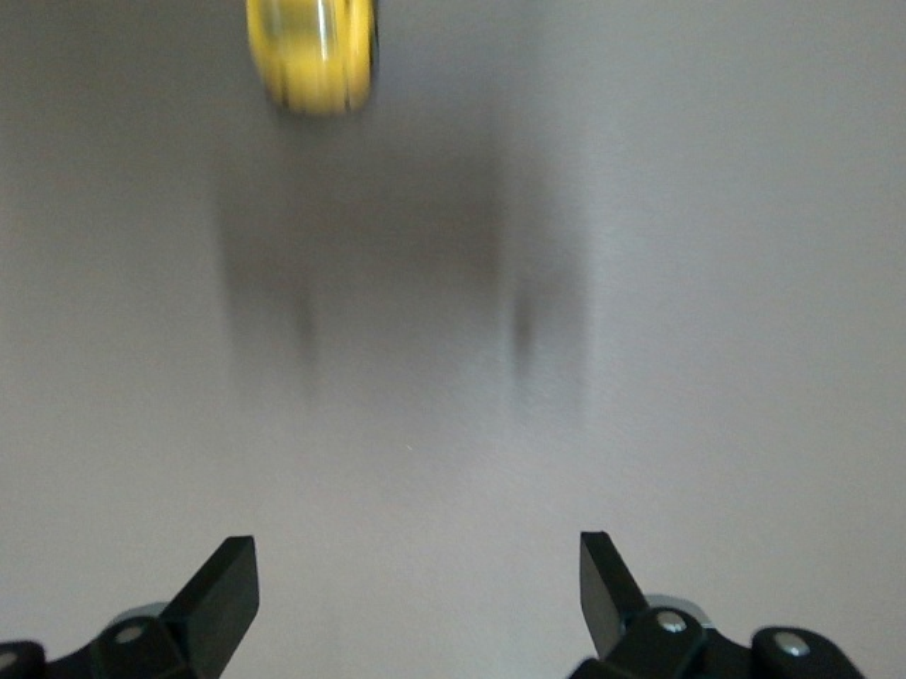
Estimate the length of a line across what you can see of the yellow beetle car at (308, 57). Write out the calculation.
Real span ≈ 4.5 cm
Edge pixels: (252, 57), (377, 57)
Span in pixels = 377 − 252 = 125 px
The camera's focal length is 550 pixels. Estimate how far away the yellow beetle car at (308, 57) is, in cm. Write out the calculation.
Distance from the camera = focal length × real span ÷ span in pixels = 550 × 4.5 ÷ 125 = 19.8 cm
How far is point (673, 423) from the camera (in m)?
0.23
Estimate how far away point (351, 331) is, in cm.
22.7
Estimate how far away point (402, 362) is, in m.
0.23
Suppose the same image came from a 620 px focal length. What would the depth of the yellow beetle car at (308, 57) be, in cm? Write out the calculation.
Distance from the camera = focal length × real span ÷ span in pixels = 620 × 4.5 ÷ 125 = 22.3 cm
